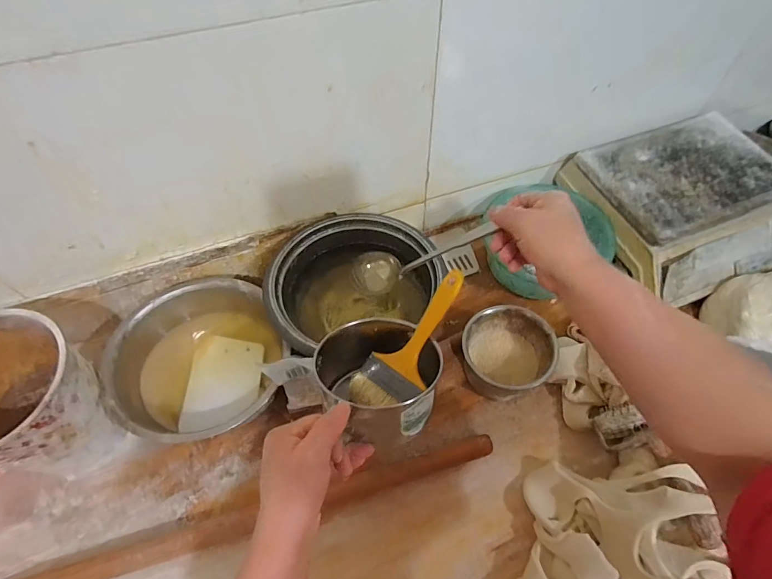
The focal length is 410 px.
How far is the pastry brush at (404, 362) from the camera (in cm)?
46.6
